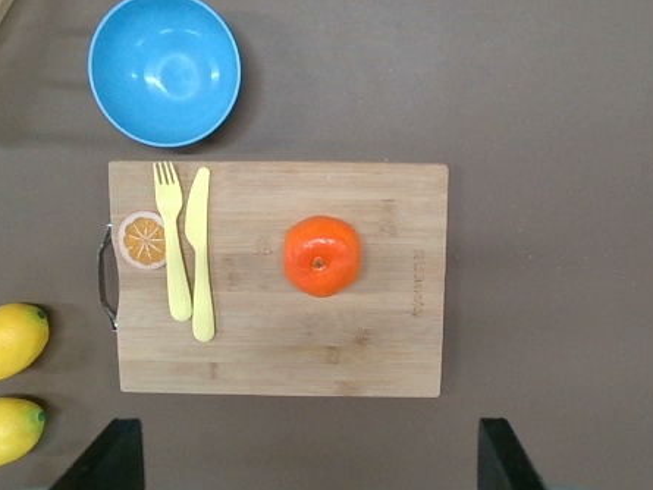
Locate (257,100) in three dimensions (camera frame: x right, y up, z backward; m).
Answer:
(-0.067, 0.141, -0.549)

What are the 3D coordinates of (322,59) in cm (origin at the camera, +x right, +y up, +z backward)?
(-0.4, 17.9, -53.8)

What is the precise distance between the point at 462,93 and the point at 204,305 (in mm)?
328

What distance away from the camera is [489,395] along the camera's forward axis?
1.951 feet

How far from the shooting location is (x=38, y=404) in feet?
2.030

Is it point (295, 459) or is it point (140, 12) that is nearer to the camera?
point (140, 12)

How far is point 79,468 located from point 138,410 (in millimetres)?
523

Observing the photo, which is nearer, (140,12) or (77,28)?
(140,12)

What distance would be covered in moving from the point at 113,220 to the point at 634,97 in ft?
1.713

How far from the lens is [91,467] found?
0.128 metres

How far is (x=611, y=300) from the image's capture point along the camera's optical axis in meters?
0.570

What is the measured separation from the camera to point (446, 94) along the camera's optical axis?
539 millimetres

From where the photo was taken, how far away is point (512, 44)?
1.730 ft

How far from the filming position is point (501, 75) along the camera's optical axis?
533mm

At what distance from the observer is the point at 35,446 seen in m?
0.629

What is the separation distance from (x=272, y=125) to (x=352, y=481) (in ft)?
1.262

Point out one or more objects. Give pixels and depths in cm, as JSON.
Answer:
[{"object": "orange", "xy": [322, 256], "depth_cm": 50.3}]

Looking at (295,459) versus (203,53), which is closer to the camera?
(203,53)
